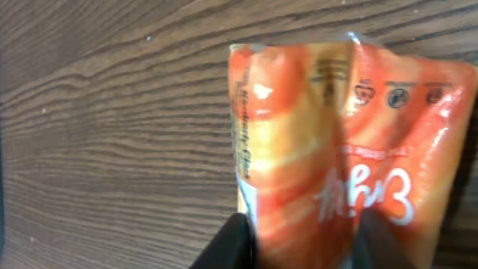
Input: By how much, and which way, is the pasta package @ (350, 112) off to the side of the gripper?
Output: right: 1.2 cm
